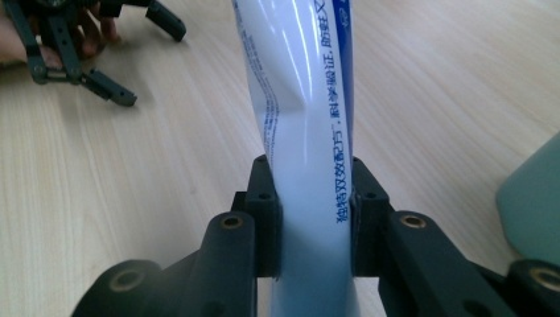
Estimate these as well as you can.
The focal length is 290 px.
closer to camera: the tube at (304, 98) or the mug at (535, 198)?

tube

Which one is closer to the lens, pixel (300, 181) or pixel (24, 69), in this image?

pixel (300, 181)

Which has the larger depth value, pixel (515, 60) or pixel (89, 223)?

pixel (515, 60)

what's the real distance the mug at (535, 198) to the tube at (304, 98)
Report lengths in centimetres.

16.0

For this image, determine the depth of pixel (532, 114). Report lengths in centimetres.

22.3

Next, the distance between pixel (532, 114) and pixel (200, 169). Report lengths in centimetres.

26.4

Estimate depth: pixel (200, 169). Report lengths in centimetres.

22.7

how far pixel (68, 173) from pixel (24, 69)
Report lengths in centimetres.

15.9

